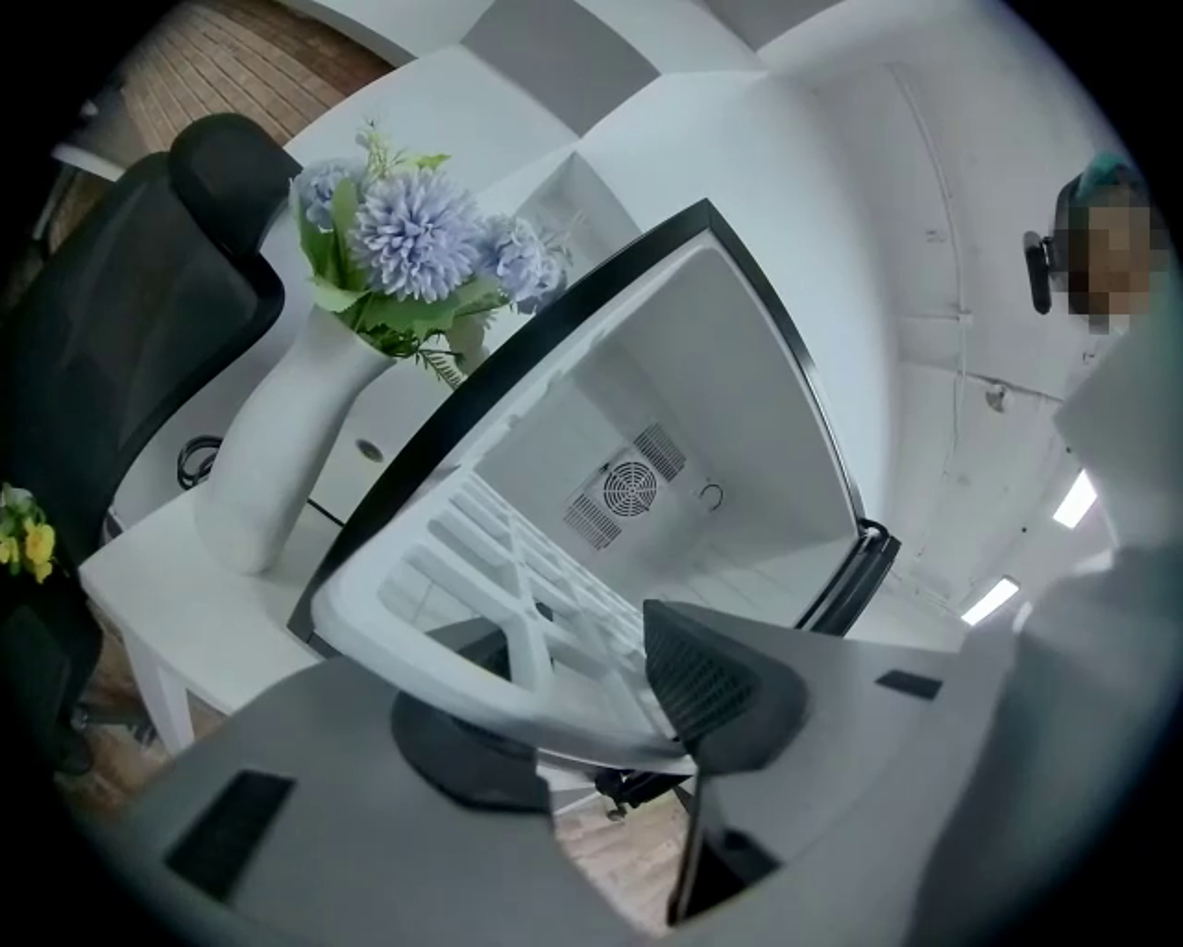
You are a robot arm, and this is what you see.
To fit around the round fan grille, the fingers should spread 7.9 centimetres.
